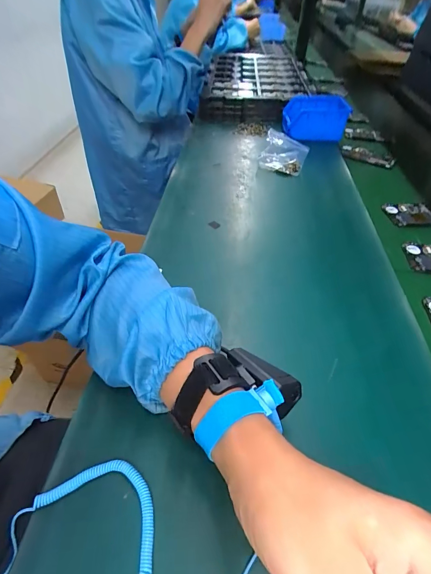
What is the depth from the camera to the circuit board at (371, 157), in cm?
71.7
